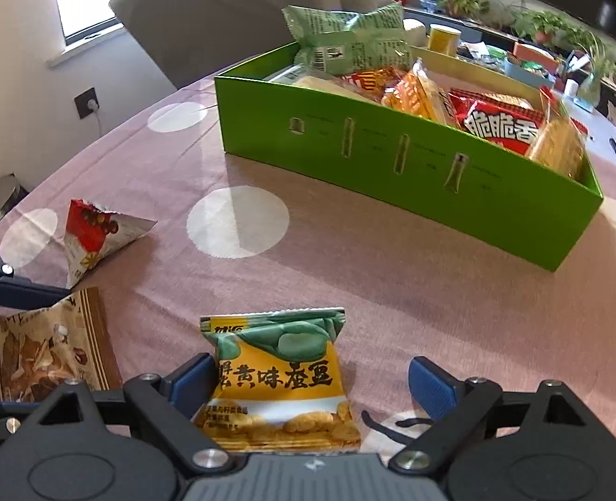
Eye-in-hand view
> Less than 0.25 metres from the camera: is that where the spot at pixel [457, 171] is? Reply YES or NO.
YES.
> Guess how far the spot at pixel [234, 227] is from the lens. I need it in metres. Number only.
0.219
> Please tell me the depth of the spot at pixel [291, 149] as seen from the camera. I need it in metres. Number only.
0.245
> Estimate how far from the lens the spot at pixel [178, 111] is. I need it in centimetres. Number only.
34.5
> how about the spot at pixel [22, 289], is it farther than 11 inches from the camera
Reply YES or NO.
NO.
